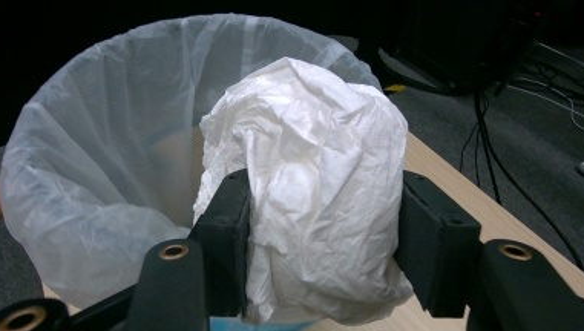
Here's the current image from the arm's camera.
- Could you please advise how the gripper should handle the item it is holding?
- Keep a gentle but steady grip on it, since it is soft and could slip or tear.
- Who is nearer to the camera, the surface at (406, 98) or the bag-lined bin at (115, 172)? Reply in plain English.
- Of the surface at (406, 98) and the bag-lined bin at (115, 172), the one in front from the camera's view is the bag-lined bin at (115, 172).
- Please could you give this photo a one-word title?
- Tidying
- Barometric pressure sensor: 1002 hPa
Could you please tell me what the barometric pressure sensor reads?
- The barometric pressure sensor reads 1002 hPa.
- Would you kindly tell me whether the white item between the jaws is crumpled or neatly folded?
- It is crumpled.
